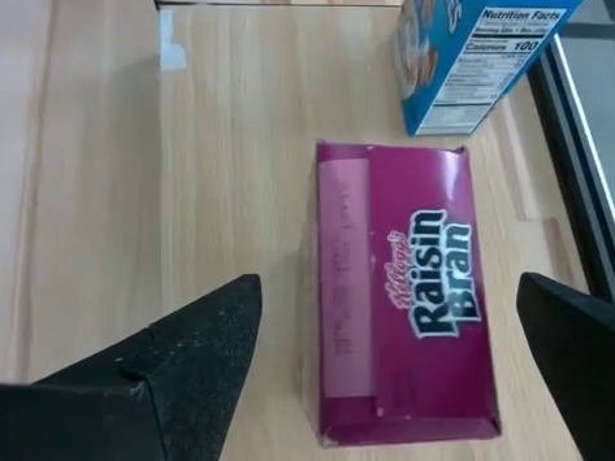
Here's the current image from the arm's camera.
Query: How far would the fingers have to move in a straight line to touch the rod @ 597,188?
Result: roughly 25.2 centimeters
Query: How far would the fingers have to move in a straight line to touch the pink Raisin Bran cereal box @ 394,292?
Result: roughly 1.4 centimeters
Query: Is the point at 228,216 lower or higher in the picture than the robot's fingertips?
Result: higher
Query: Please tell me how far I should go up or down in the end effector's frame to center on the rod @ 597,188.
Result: 2.6 centimeters down
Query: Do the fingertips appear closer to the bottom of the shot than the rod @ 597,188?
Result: yes
